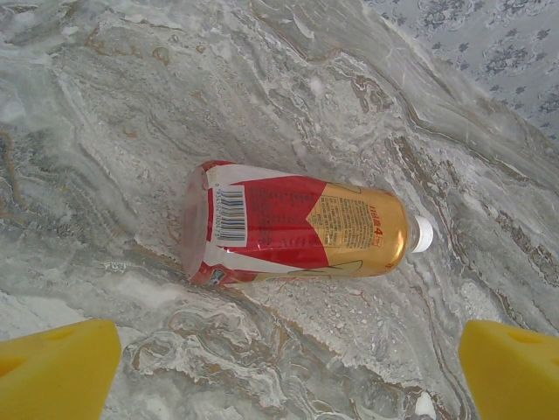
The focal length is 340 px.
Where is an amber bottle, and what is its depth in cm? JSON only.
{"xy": [297, 229], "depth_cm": 18.8}
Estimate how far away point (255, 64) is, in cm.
30.2
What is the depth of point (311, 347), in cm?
24.0
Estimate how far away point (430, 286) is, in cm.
30.8
